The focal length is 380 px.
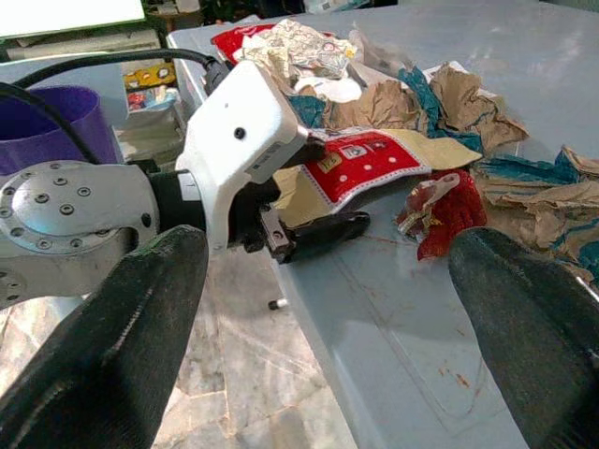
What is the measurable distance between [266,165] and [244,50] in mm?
370

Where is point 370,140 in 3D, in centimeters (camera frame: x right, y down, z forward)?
(5.5, -6.2, 29.2)

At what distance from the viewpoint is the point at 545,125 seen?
0.384 metres

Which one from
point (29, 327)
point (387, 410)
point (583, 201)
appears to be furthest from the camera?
point (29, 327)

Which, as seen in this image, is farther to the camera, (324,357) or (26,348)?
(26,348)

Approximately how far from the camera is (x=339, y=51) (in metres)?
0.492

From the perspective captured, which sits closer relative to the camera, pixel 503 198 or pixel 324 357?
pixel 324 357

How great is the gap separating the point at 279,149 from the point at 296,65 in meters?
0.335

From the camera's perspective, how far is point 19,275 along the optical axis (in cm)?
16.6

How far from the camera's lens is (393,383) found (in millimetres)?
181

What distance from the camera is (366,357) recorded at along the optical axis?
0.192 metres

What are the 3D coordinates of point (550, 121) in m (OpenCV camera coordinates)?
(0.260, -0.104, 0.391)

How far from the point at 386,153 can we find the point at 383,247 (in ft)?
0.240

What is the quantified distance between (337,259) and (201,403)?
2.731 ft

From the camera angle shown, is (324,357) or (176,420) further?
(176,420)

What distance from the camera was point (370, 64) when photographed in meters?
0.493

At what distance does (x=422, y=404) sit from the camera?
0.173m

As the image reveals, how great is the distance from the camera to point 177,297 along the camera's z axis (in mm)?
78

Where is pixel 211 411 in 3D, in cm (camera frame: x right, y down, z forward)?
(-20.7, 45.2, 90.8)

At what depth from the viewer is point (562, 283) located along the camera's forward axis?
66mm

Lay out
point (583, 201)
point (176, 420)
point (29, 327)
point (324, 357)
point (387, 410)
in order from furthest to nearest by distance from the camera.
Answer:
point (29, 327) → point (176, 420) → point (583, 201) → point (324, 357) → point (387, 410)

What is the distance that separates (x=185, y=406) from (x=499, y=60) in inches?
37.61

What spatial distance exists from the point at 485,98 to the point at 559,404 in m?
0.330
